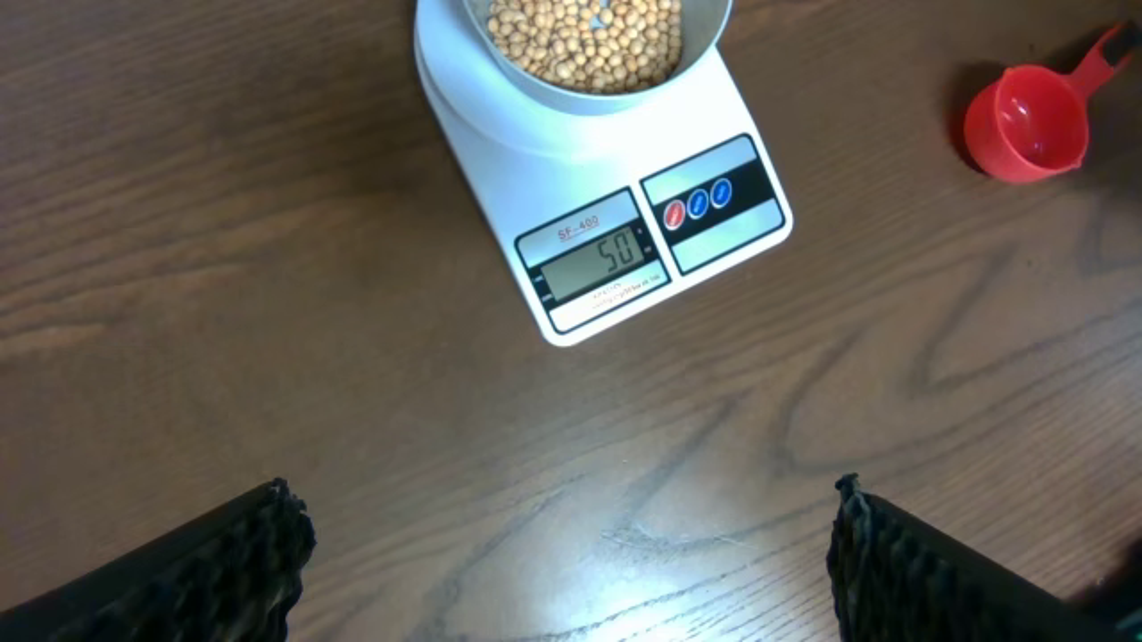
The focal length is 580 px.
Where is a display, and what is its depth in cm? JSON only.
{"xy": [609, 255], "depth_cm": 30.2}
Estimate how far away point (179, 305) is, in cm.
29.4
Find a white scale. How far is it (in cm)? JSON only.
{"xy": [632, 197], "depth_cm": 30.3}
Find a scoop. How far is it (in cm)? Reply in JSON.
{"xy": [1025, 127], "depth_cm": 34.0}
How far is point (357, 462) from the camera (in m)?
0.299
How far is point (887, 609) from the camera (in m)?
0.085
